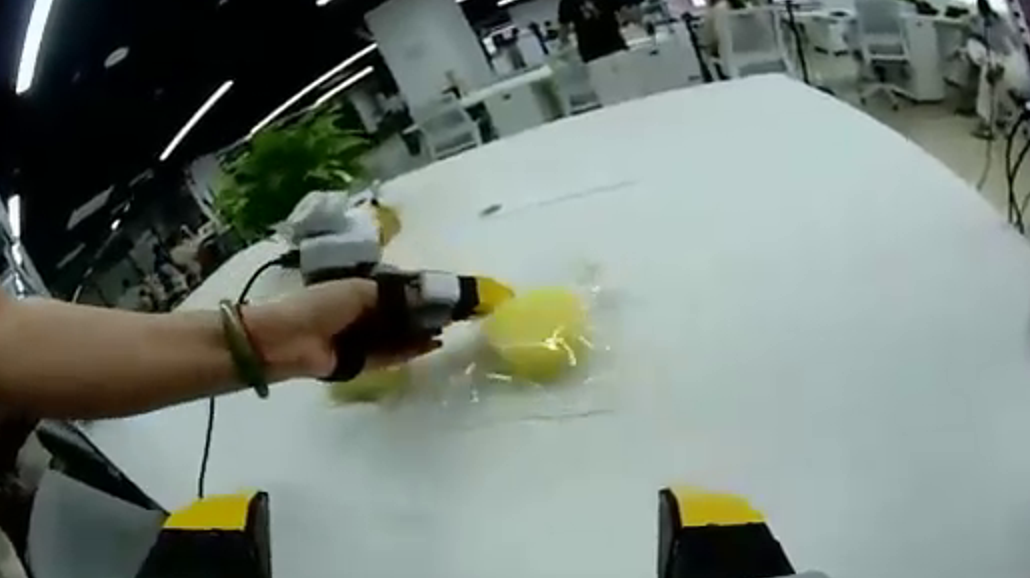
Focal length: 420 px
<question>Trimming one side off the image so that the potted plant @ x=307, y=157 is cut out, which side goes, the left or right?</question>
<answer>left</answer>
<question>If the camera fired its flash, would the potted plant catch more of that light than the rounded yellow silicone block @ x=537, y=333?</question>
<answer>no</answer>
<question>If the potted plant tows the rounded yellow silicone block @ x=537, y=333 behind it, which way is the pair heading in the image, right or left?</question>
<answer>left</answer>
